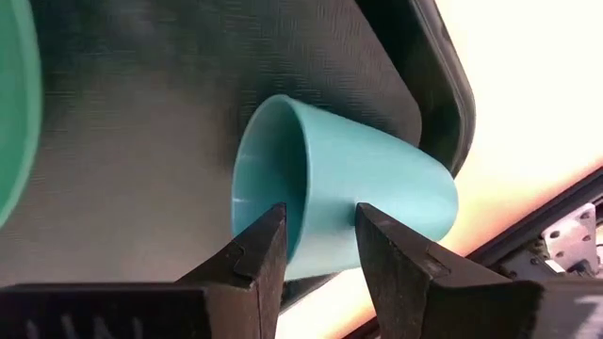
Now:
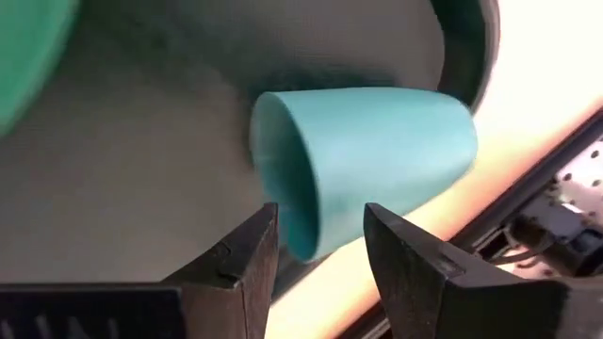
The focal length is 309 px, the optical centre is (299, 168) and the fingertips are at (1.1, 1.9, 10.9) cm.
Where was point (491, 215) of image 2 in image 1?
[476, 258]
